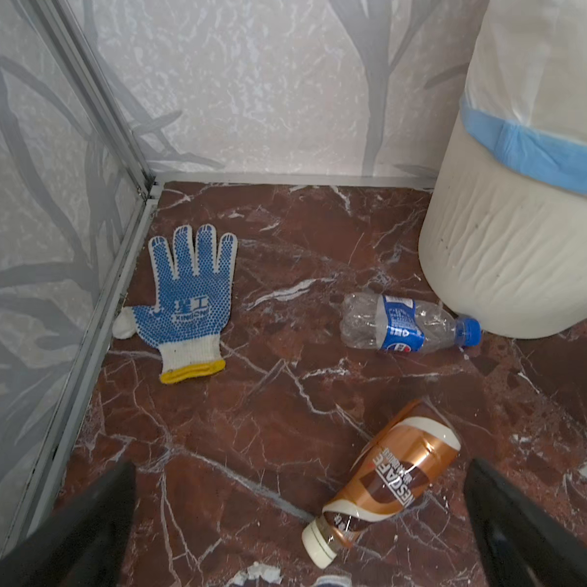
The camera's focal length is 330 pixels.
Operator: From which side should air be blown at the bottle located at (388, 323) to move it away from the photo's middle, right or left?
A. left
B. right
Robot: A
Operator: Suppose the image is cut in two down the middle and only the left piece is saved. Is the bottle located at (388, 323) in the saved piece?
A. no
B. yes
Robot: A
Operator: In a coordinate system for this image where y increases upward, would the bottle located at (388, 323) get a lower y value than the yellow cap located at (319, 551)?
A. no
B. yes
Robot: A
